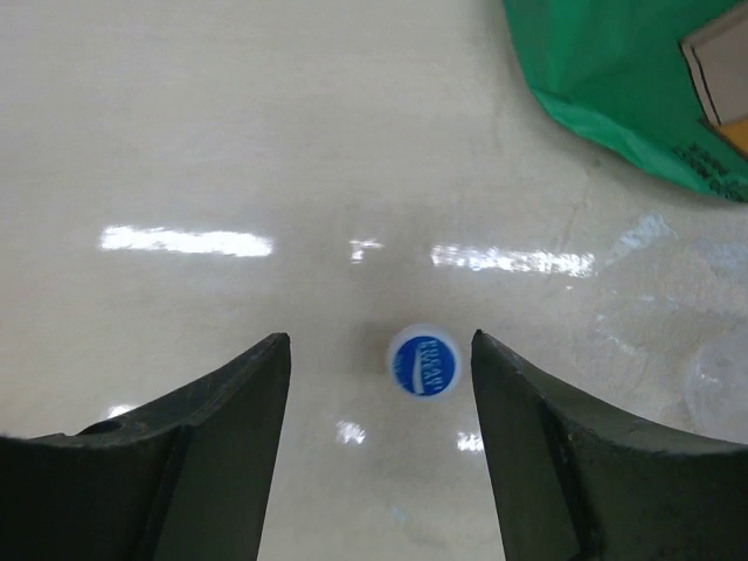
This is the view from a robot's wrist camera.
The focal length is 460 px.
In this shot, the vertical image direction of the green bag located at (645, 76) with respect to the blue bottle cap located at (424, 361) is up.
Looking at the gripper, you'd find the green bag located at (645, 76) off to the right in this shot.
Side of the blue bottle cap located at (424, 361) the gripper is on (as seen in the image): left
